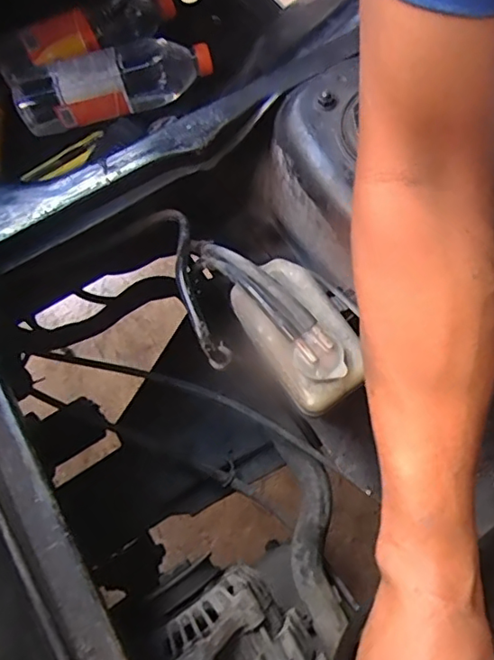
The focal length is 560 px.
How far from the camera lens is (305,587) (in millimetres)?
613

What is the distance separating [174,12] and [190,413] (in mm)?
554

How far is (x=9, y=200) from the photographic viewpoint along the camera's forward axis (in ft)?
1.424

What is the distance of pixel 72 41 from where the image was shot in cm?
70.7

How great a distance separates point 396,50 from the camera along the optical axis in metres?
0.239

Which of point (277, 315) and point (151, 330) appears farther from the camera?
point (151, 330)

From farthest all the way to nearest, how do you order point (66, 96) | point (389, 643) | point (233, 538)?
point (233, 538) > point (66, 96) > point (389, 643)

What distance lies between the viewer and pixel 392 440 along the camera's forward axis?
33.2 cm

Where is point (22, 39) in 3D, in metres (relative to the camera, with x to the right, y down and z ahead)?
(-0.294, -0.380, 0.707)

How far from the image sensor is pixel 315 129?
43.5 centimetres

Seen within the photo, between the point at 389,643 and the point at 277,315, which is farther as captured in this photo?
the point at 277,315

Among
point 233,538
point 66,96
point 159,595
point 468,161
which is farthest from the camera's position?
point 233,538

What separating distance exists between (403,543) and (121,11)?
2.388ft

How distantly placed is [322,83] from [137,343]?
87.5 centimetres

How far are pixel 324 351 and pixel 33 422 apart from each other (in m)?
0.493

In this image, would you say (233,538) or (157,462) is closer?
(157,462)

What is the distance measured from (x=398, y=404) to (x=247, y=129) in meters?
0.269

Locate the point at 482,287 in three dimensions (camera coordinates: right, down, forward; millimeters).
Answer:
(128, -23, 293)

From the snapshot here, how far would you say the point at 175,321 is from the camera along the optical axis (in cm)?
126.4

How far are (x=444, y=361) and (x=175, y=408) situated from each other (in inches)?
17.20

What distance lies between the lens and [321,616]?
60.8 centimetres

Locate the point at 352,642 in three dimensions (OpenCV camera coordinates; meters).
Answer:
(0.102, 0.292, 0.560)

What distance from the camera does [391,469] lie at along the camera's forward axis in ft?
1.109
